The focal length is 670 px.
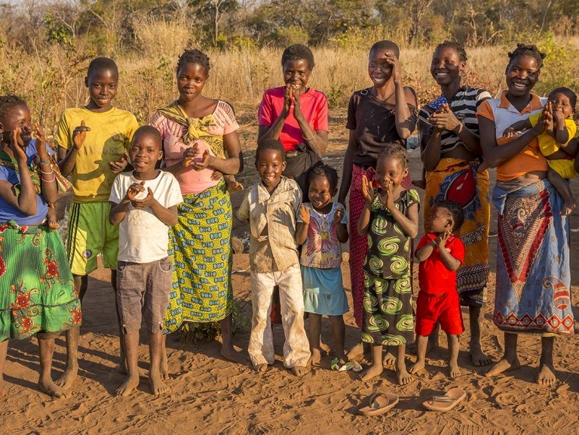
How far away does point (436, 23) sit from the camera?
26.4 meters

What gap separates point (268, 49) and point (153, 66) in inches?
224

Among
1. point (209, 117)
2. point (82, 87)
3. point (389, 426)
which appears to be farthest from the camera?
point (82, 87)

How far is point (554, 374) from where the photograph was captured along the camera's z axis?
3.64 metres

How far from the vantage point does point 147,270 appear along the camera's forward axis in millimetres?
3671

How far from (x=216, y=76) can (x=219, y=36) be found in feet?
21.3

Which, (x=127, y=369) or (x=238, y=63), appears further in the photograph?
(x=238, y=63)

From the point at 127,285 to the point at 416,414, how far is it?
5.42 feet

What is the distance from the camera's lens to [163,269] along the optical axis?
3708 mm

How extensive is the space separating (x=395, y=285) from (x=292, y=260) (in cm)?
61

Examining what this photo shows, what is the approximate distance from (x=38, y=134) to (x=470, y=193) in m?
2.30

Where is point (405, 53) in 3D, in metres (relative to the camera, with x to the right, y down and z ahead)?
(2.49, -3.49, 14.28)

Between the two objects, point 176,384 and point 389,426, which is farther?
point 176,384

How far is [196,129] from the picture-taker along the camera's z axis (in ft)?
12.5

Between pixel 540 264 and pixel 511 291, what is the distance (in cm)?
22

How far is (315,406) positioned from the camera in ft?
11.5

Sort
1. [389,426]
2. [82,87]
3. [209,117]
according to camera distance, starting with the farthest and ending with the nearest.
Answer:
[82,87] > [209,117] > [389,426]

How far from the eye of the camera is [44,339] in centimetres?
378

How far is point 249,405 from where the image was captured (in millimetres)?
3560

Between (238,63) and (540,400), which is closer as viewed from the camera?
(540,400)

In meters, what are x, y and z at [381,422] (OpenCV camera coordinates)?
(0.45, 1.01, 3.30)

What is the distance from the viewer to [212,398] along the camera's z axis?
3673 millimetres

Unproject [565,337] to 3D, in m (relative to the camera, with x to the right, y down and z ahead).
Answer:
(1.77, 0.77, 4.24)
